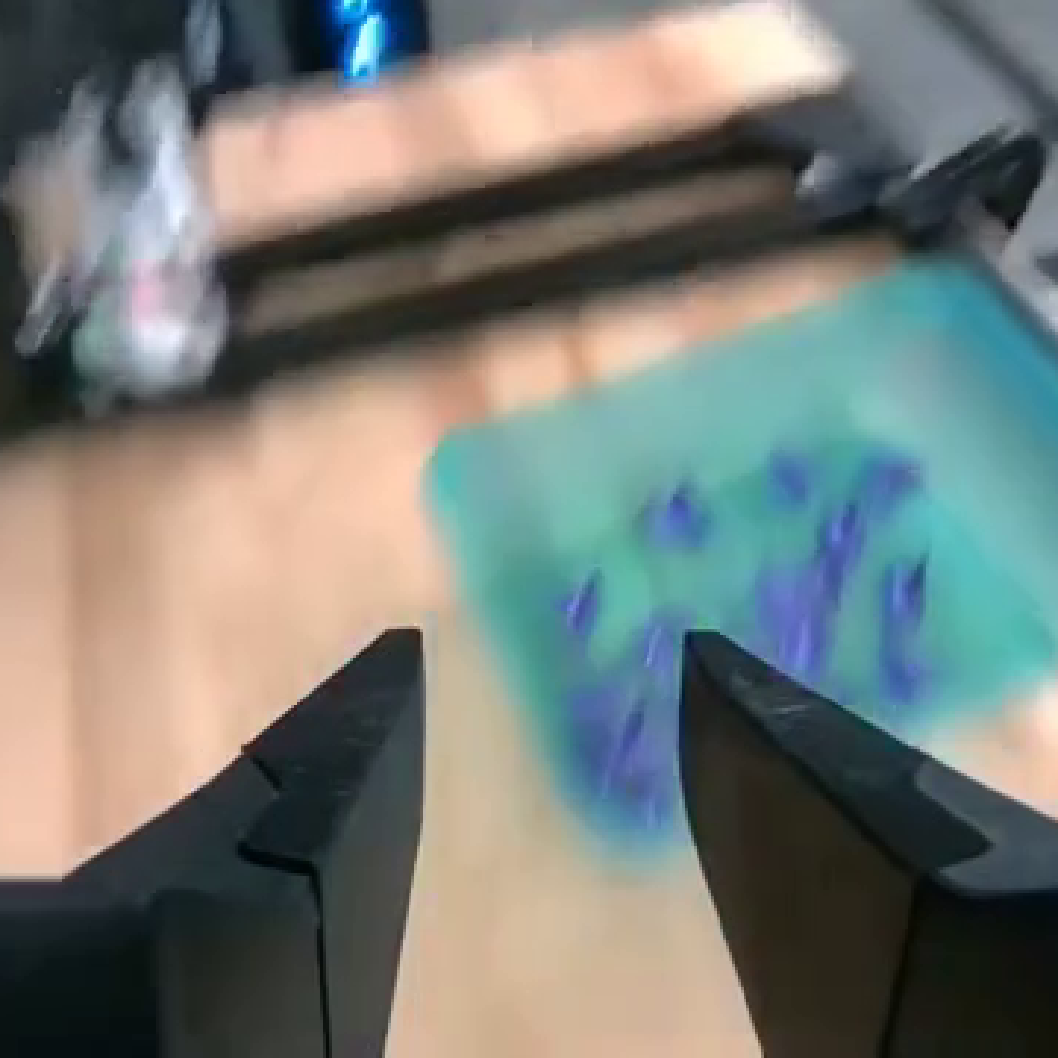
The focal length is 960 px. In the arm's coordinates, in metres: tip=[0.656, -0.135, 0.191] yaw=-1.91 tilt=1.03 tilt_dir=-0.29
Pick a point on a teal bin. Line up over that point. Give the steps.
Teal bin: pixel (839, 559)
Spot straight below the gripper: (586, 1024)
Gap right in the picture ≈ 0.094 m
Gap up in the picture ≈ 0.136 m
Picture right, in the arm's axes = (cos(yaw), sin(yaw)) = (cos(-1.91), sin(-1.91)) = (-0.333, -0.943)
Picture up, in the arm's axes = (-sin(yaw), cos(yaw)) = (0.943, -0.333)
Move = gap right * picture right + gap up * picture up = 0.094 * (-0.333, -0.943) + 0.136 * (0.943, -0.333) = (0.097, -0.134) m
Target = tip + move = (0.656, -0.135) + (0.097, -0.134) = (0.753, -0.269) m
Distance to move = sqrt(0.097^2 + (-0.134)^2) = 0.165 m
Lined up to begin with (within 0.02 m)? 0.165 >= 0.02, so no
